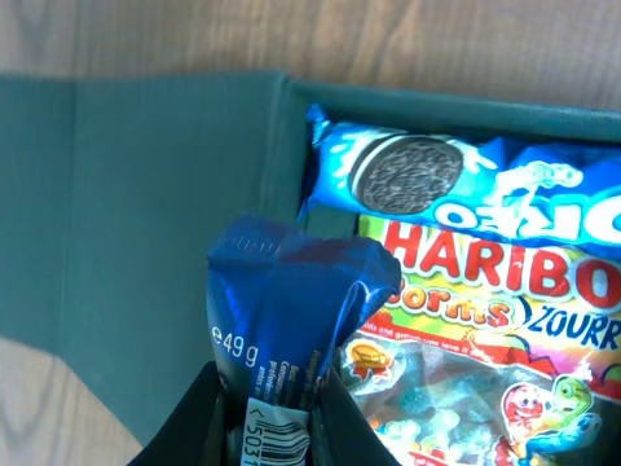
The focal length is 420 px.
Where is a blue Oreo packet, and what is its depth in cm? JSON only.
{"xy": [580, 196], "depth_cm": 16.6}
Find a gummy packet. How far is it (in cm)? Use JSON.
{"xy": [494, 363], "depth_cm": 19.5}
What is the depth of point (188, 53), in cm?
25.3
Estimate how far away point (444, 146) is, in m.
0.18
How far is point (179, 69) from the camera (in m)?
0.26
